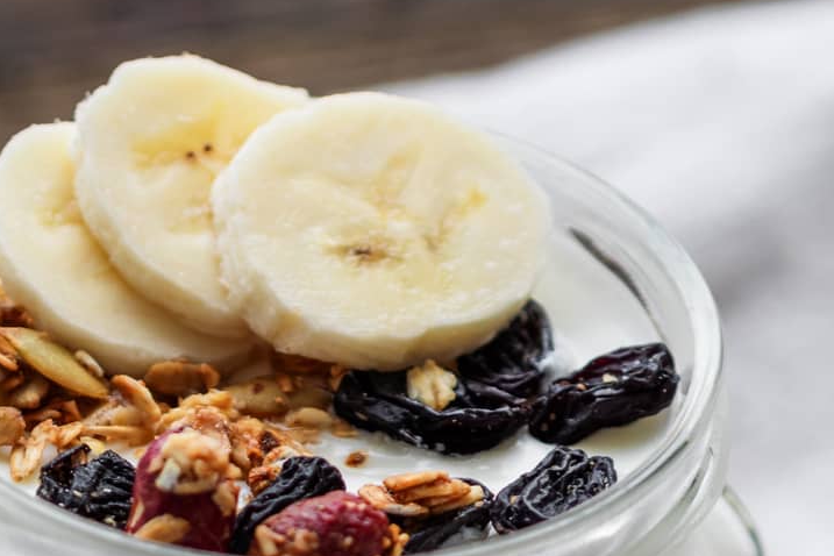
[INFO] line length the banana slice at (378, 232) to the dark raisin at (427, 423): 2.1 cm
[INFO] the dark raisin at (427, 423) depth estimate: 31.5 cm
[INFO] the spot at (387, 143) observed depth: 32.6 cm
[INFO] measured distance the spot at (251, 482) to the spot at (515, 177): 4.7 cm
